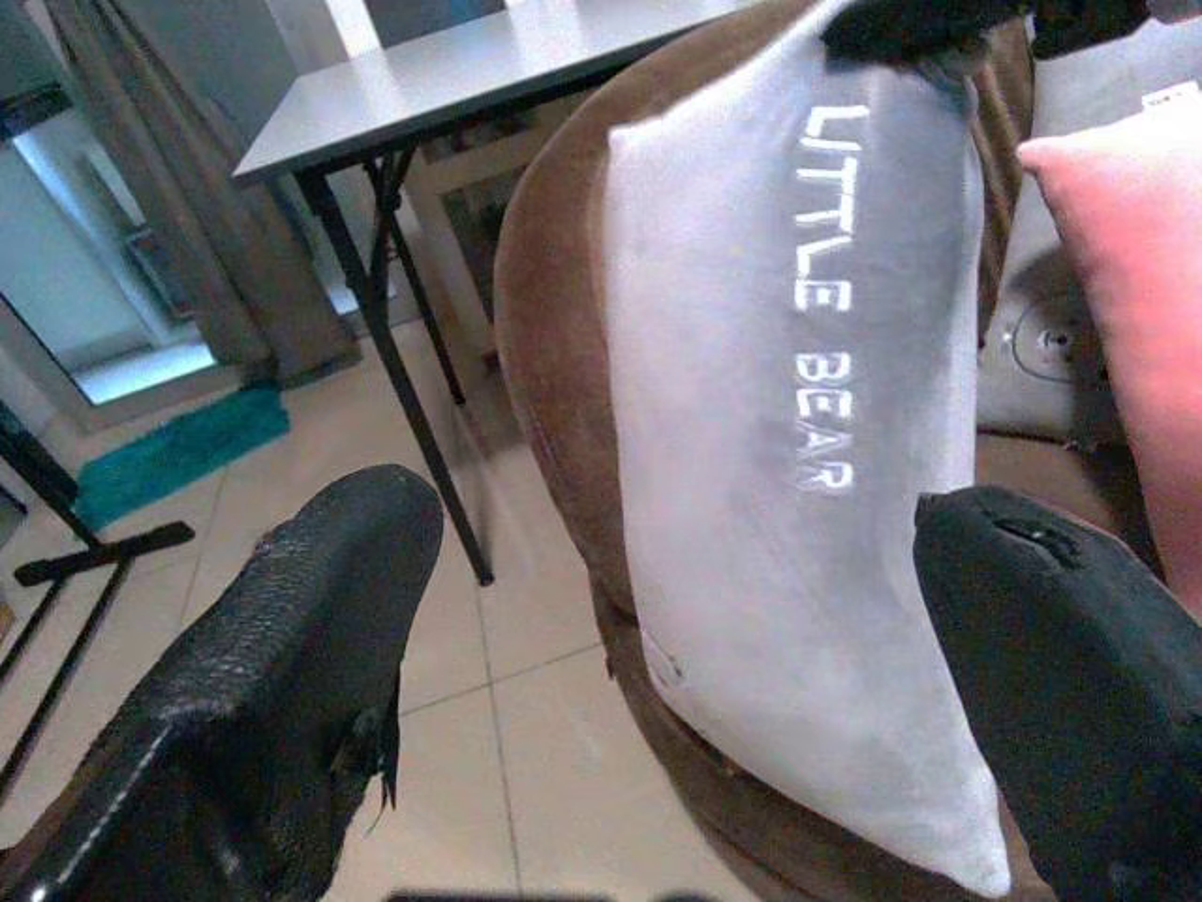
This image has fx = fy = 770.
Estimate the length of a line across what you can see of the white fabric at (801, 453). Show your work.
Real size ~ 19.2 cm
Endpoints: (621, 461), (972, 447)
Size in the image = sqrt((972 - 621)**2 + (461 - 447)**2) = 351 px
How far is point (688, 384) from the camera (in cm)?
38.9
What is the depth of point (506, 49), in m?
0.99
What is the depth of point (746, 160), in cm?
33.3
